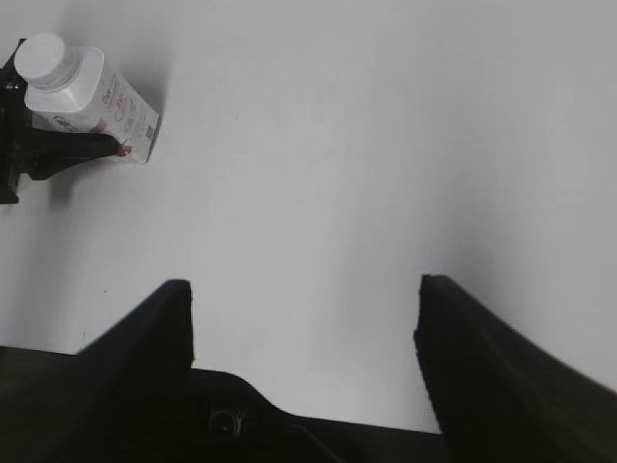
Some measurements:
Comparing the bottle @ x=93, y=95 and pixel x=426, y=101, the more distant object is pixel x=426, y=101.
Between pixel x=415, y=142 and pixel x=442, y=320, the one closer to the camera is pixel x=442, y=320.
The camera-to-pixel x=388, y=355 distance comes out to 36 cm.
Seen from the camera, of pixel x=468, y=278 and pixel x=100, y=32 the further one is pixel x=100, y=32.
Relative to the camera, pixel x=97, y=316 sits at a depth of 40 cm.
